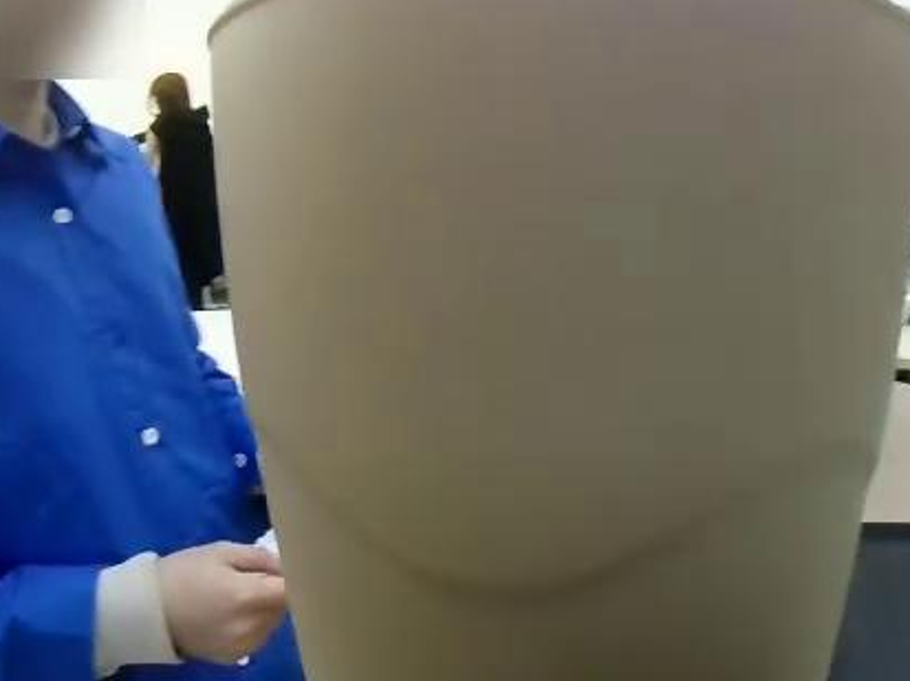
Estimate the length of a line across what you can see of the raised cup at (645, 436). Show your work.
Actual span ≈ 6.1 cm
Opposite edges: (258, 436), (882, 436)
Span in pixels = 882 - 258 = 624 px
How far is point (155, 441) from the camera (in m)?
0.58
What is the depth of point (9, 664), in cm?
44.8
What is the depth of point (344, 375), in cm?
6.3
